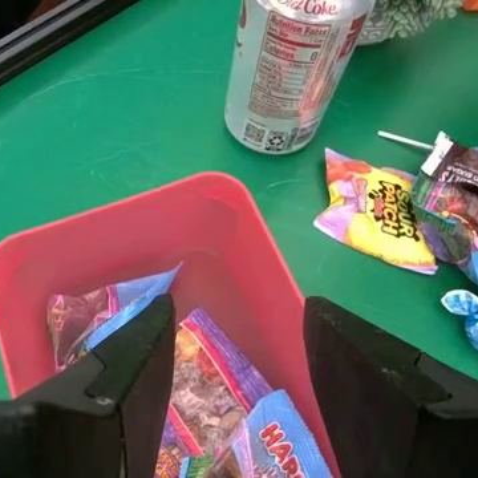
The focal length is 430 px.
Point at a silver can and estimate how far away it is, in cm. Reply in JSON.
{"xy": [298, 33], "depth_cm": 20.6}
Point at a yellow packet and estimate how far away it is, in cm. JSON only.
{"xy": [365, 219], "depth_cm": 26.2}
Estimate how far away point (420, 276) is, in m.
0.265
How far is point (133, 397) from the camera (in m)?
0.063
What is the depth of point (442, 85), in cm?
33.3
